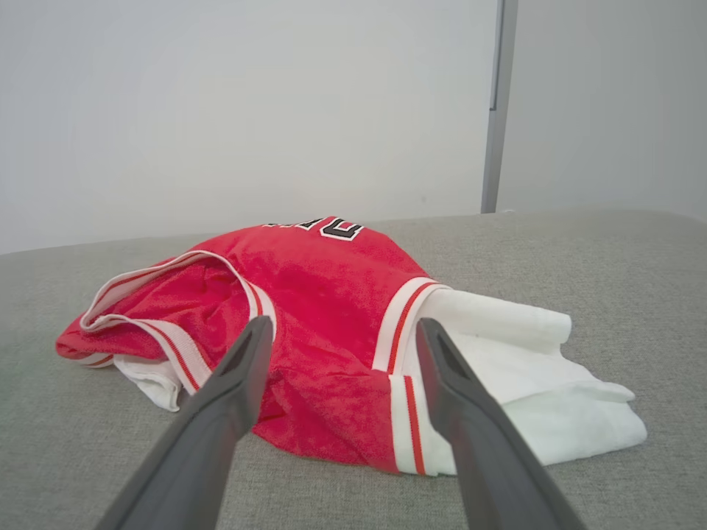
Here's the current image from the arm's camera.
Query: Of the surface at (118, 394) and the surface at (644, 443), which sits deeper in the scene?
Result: The surface at (118, 394)
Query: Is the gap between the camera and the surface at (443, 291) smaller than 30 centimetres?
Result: Yes
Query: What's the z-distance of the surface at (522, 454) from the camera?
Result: 6.3 centimetres
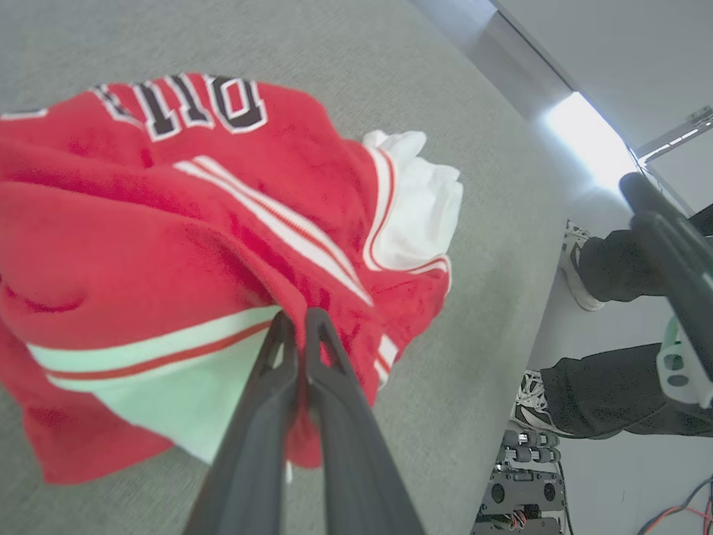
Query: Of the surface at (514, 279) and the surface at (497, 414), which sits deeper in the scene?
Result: The surface at (514, 279)
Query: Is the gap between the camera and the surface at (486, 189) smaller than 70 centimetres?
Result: Yes
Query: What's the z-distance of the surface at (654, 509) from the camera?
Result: 82.2 centimetres
